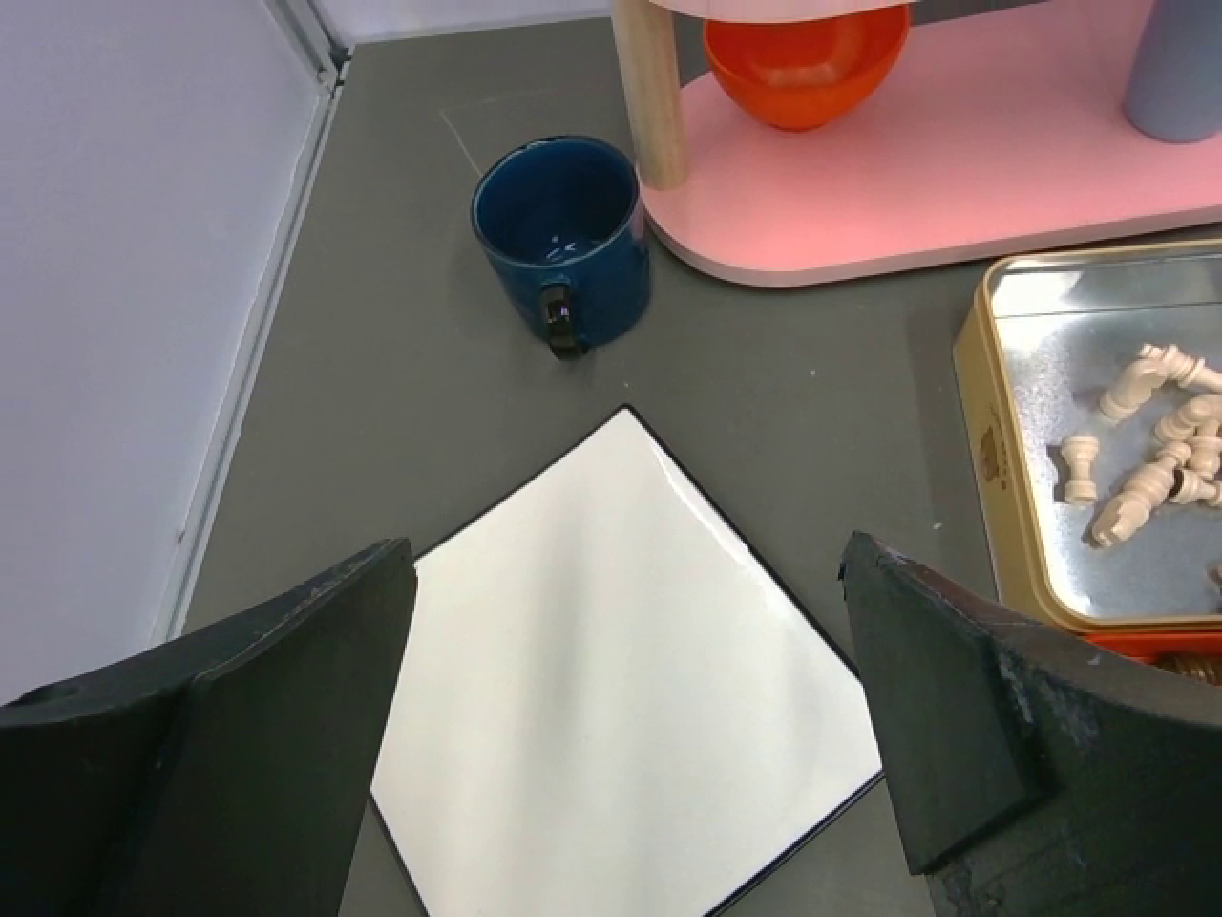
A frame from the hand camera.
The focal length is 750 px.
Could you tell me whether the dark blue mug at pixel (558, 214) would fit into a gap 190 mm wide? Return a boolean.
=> True
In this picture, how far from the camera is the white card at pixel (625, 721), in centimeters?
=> 34 cm
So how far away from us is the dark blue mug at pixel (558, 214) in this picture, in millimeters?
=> 437 mm
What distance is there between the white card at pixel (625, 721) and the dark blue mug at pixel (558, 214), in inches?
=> 11 in
